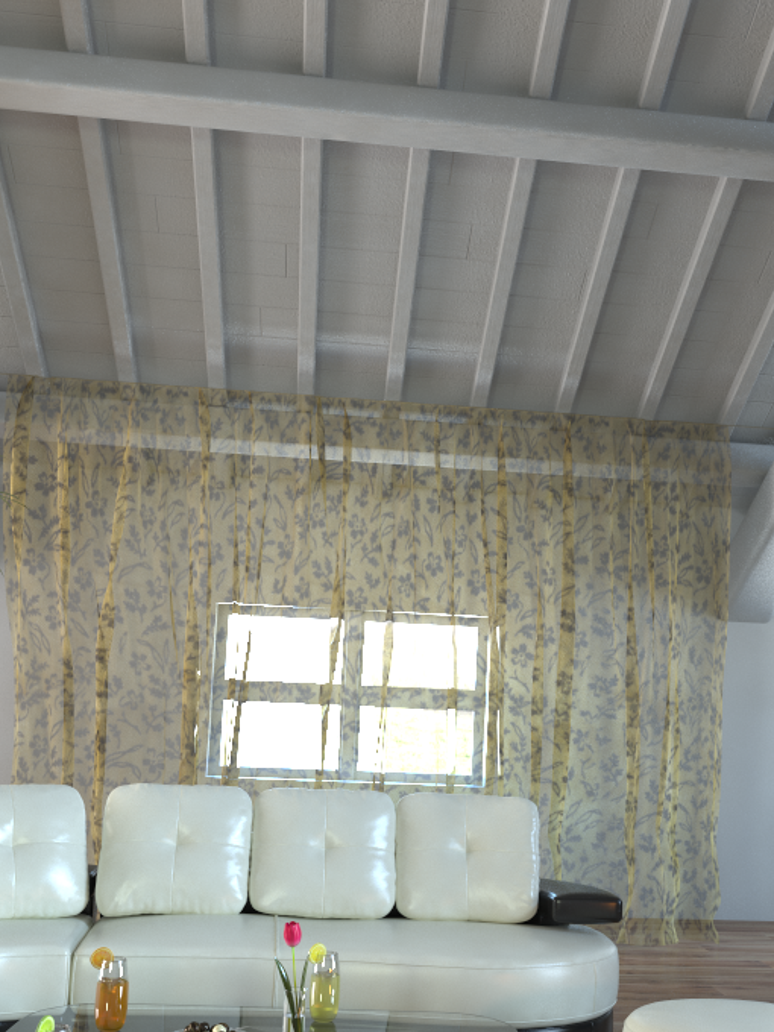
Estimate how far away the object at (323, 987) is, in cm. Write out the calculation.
Edge pixels: (323, 944), (319, 1022)
True size: about 19.4 cm
Size in pixels = sqrt((323 - 319)^2 + (1022 - 944)^2) = 78 px
Focal length: about 1350 px
Distance = focal length * true size / size in pixels = 1350 * 19.4 / 78 = 335.8 cm
